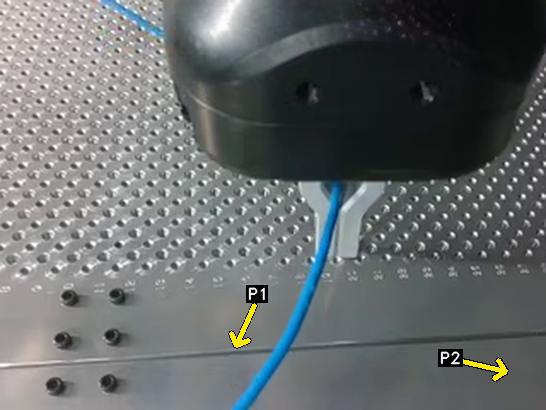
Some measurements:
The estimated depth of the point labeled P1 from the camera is 34.1 cm.
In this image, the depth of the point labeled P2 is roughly 34.4 cm.
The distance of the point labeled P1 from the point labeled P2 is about 18.4 cm.
